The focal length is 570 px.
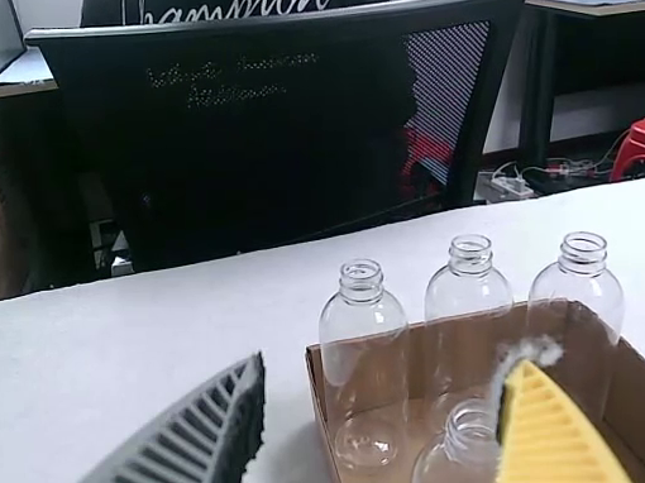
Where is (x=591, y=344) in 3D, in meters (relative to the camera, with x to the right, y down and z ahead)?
(0.163, 0.063, 0.357)

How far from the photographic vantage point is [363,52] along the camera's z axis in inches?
24.81

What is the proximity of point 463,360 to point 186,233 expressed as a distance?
0.455 m

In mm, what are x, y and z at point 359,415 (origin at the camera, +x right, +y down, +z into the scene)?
(22, 105, 348)

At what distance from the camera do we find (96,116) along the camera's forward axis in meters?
0.622

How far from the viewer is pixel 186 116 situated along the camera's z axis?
2.095 feet

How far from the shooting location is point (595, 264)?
1.249 ft

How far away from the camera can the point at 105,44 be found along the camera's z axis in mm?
571

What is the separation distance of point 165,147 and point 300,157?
161 mm

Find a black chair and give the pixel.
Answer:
(283, 99)

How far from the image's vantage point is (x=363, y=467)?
361 mm

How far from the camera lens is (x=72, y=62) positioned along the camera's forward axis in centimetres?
58.0

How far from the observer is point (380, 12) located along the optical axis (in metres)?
0.605
